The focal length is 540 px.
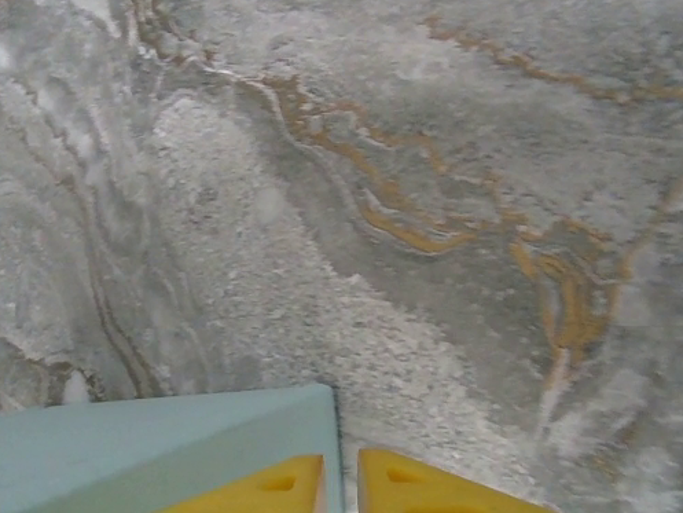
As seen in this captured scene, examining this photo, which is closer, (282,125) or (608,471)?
(608,471)

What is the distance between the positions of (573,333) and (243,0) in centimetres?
14.7

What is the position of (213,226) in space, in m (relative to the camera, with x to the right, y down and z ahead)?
(-0.044, -0.010, 0.185)

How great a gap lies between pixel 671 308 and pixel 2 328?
0.915 feet

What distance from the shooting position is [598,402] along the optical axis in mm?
119

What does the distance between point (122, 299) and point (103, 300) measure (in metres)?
0.01

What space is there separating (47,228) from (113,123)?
6.3cm

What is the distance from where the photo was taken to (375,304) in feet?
0.49

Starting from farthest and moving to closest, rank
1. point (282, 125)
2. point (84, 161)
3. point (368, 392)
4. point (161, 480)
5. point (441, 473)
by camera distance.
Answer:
point (84, 161) > point (282, 125) > point (368, 392) > point (161, 480) > point (441, 473)

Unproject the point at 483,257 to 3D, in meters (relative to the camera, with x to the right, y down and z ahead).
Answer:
(0.035, 0.000, 0.135)

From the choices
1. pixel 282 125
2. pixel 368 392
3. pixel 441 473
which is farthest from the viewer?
pixel 282 125

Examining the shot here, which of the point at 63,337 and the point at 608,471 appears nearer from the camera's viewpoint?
the point at 608,471

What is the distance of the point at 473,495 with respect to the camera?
0.07m

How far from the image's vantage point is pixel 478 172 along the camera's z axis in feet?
0.45

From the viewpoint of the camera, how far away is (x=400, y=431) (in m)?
0.14

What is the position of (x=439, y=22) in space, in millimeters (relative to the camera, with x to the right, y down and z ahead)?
(26, -62, 144)

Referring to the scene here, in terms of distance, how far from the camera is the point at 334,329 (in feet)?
0.52

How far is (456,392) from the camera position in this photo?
0.14 meters

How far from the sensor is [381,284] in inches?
5.89

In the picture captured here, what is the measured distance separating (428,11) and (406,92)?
0.02 meters

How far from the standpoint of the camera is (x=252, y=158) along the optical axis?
177 mm

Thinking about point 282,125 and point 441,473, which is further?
point 282,125

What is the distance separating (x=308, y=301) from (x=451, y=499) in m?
0.10
